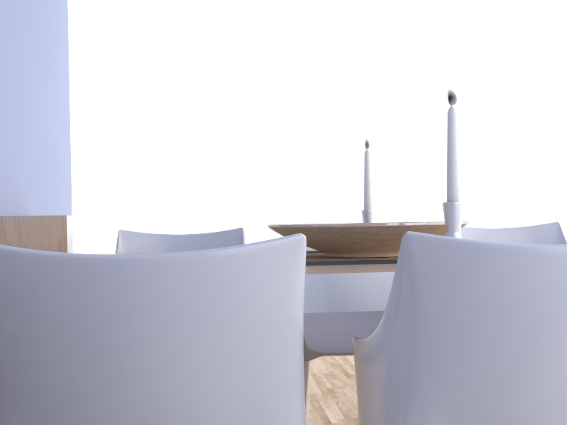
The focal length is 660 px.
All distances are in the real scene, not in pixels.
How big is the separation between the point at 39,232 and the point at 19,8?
162cm

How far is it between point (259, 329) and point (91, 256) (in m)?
0.24

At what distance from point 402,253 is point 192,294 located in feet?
0.97

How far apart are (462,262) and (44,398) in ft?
1.89

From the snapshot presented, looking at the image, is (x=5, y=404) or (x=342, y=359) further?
(x=342, y=359)

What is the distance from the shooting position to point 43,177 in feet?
11.3

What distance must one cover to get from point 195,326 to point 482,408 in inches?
16.3

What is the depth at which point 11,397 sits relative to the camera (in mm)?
864

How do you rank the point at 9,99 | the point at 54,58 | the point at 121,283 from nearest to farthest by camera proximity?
1. the point at 121,283
2. the point at 9,99
3. the point at 54,58

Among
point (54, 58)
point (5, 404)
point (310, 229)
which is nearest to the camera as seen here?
point (5, 404)

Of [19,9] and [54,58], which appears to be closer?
[19,9]

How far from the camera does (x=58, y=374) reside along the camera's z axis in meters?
0.84

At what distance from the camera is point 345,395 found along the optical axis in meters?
3.04

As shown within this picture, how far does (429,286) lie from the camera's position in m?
0.90

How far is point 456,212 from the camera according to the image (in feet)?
4.18

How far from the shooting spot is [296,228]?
1.49m

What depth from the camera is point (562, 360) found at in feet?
2.91

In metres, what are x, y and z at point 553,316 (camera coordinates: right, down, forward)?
(0.36, 0.14, 0.87)

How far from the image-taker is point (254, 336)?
870 millimetres

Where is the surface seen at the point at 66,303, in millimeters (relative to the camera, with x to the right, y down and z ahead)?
(-269, 112, 820)

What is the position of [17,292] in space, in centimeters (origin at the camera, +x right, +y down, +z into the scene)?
(-33, 10, 83)

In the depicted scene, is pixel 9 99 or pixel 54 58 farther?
pixel 54 58

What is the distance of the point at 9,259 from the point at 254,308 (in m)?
0.31
